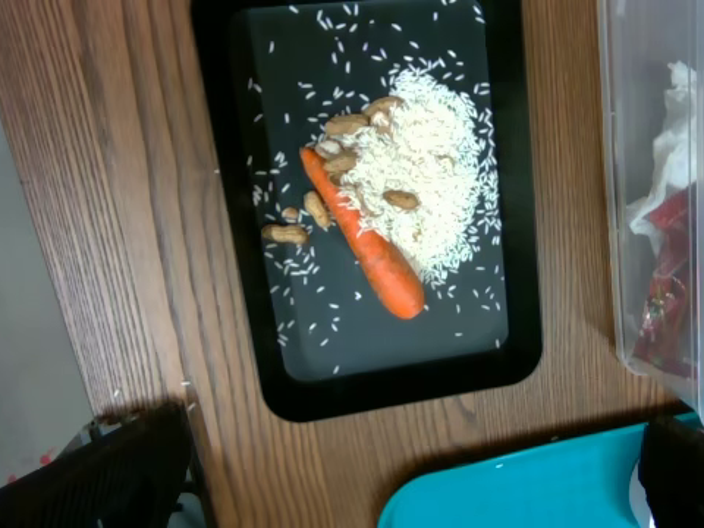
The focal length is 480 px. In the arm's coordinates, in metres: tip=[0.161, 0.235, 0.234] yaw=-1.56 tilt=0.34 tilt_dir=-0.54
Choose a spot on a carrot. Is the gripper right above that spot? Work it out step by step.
Carrot: at (364, 251)
Where the gripper would land: (352, 258)
Offset right in the picture ≈ 0.006 m
Offset up in the picture ≈ 0.008 m
Picture right, in the arm's axes = (cos(yaw), sin(yaw)) = (cos(-1.56), sin(-1.56)) = (0.011, -1.000)
Picture up, in the arm's axes = (-sin(yaw), cos(yaw)) = (1.000, 0.011)
Move = offset right × picture right + offset up × picture up = 0.006 × (0.011, -1.000) + 0.008 × (1.000, 0.011) = (0.008, -0.006) m
Target = tip + move = (0.161, 0.235) + (0.008, -0.006) = (0.169, 0.229) m
Distance to move = √(0.008² + (-0.006)²) = 0.010 m
Lined up (within 0.02 m)? 0.010 < 0.02, so yes
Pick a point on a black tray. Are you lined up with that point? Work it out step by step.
Black tray: at (517, 294)
Where the gripper would land: (352, 258)
Offset right in the picture ≈ 0.119 m
Offset up in the picture ≈ -0.028 m
Picture right, in the arm's axes = (cos(yaw), sin(yaw)) = (cos(-1.56), sin(-1.56)) = (0.011, -1.000)
Picture up, in the arm's axes = (-sin(yaw), cos(yaw)) = (1.000, 0.011)
Move = offset right × picture right + offset up × picture up = 0.119 × (0.011, -1.000) + (-0.028) × (1.000, 0.011) = (-0.027, -0.119) m
Target = tip + move = (0.161, 0.235) + (-0.027, -0.119) = (0.134, 0.116) m
Distance to move = √((-0.027)² + (-0.119)²) = 0.122 m
Lined up (within 0.02 m)? 0.122 ≥ 0.02, so no
